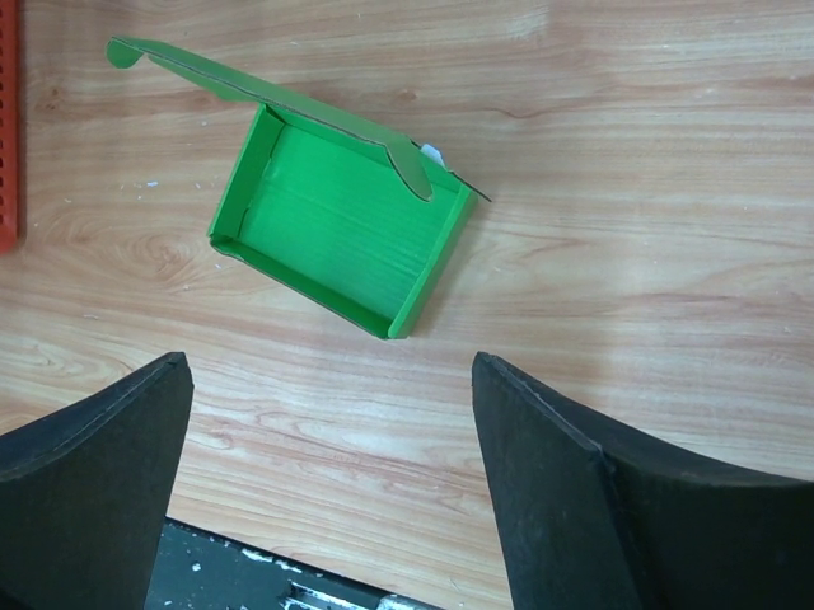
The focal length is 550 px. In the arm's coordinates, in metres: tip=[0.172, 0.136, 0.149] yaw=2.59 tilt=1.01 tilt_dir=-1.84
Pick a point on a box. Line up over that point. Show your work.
Box: pixel (341, 215)
Where the gripper would land: (434, 354)
Error right in the picture ≈ -0.050 m
Error up in the picture ≈ 0.076 m
Picture right, in the arm's axes = (cos(yaw), sin(yaw)) = (cos(2.59), sin(2.59)) = (-0.852, 0.524)
Picture up, in the arm's axes = (-sin(yaw), cos(yaw)) = (-0.524, -0.852)
Move = error right × picture right + error up × picture up = -0.050 × (-0.852, 0.524) + 0.076 × (-0.524, -0.852) = (0.003, -0.091) m
New position = tip + move = (0.172, 0.136) + (0.003, -0.091) = (0.175, 0.045) m
Length of the move = √(0.003² + (-0.091)²) = 0.091 m
Lined up to begin with (within 0.02 m)? 0.091 ≥ 0.02, so no
